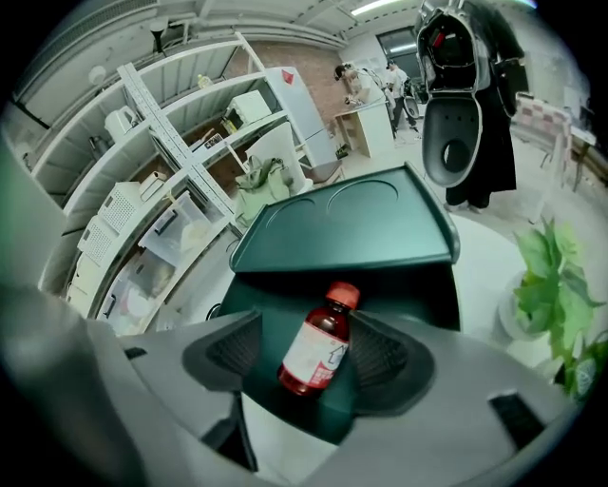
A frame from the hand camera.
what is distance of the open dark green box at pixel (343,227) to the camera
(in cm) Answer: 13.8 centimeters.
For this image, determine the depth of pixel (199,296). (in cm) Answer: 120.3 centimeters.
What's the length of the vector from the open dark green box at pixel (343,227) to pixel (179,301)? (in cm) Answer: 184.4 centimeters.
